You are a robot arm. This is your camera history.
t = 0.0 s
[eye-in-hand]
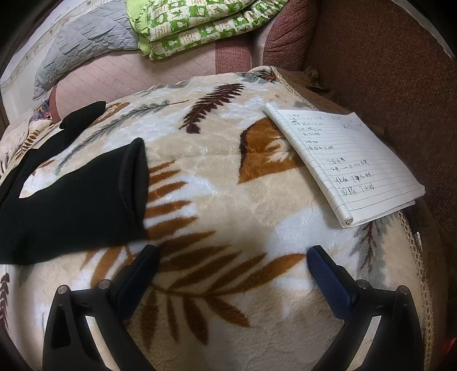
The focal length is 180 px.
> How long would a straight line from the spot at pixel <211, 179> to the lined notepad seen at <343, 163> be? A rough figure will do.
128 mm
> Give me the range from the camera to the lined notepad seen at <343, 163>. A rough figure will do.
147 mm
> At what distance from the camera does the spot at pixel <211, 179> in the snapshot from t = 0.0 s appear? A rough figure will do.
144 mm
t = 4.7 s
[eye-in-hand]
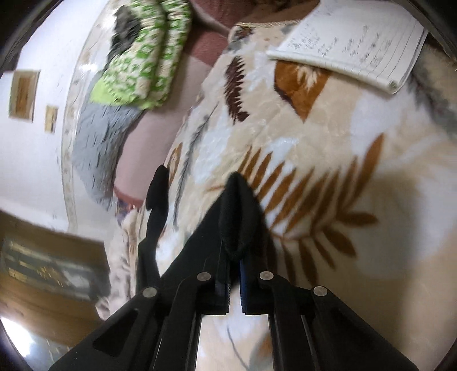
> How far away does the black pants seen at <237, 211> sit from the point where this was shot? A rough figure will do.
155 mm
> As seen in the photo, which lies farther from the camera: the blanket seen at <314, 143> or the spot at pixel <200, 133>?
the spot at pixel <200, 133>
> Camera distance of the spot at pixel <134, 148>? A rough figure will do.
552 mm
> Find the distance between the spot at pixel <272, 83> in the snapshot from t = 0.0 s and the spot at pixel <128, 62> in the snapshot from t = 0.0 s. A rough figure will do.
415 mm
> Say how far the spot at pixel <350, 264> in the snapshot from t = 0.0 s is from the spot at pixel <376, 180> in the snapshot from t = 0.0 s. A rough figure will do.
96 mm
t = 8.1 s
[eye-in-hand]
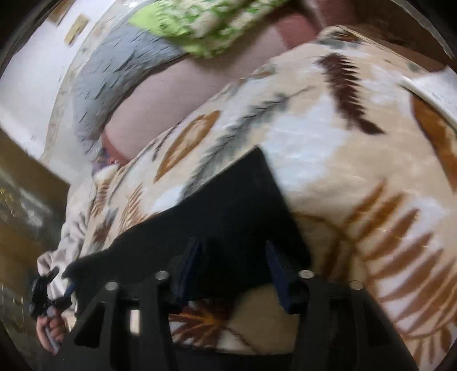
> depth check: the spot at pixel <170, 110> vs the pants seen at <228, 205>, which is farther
the spot at pixel <170, 110>
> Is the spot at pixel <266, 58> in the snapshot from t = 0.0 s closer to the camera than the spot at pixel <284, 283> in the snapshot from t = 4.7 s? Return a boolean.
false
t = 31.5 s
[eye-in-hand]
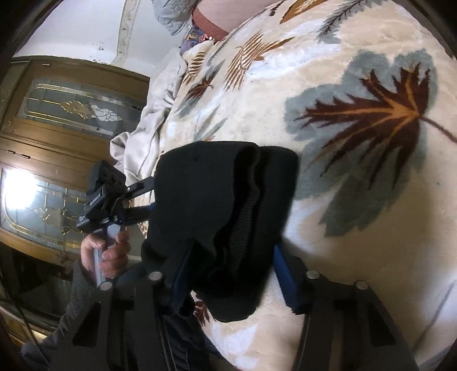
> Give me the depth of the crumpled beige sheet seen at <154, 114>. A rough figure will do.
467 mm
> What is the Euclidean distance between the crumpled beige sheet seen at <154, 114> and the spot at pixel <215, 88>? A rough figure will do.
285 mm
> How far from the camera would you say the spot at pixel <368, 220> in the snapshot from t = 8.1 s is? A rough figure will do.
89 mm
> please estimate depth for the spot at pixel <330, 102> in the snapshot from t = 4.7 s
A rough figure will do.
114 mm
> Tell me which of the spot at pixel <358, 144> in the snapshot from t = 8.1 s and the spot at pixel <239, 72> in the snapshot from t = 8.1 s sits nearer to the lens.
the spot at pixel <358, 144> in the snapshot from t = 8.1 s
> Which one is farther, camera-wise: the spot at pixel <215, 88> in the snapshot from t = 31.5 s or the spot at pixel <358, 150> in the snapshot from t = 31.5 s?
the spot at pixel <215, 88> in the snapshot from t = 31.5 s
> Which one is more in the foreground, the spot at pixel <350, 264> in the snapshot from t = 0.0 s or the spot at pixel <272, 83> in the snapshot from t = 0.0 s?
the spot at pixel <350, 264> in the snapshot from t = 0.0 s
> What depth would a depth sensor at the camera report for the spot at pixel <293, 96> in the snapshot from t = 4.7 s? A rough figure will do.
149 mm
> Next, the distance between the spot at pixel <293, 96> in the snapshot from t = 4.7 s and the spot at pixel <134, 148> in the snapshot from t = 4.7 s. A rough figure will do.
585 mm
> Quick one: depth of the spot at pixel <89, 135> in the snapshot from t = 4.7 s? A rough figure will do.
503 mm
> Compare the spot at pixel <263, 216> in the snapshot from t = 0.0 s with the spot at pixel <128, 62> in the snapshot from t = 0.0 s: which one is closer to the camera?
the spot at pixel <263, 216> in the snapshot from t = 0.0 s
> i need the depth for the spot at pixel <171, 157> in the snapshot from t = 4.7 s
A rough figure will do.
460 mm
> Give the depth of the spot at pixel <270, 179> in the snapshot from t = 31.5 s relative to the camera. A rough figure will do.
115 mm
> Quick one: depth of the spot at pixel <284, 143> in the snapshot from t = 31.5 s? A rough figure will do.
133 mm
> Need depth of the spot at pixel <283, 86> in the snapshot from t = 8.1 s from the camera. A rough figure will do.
210 mm
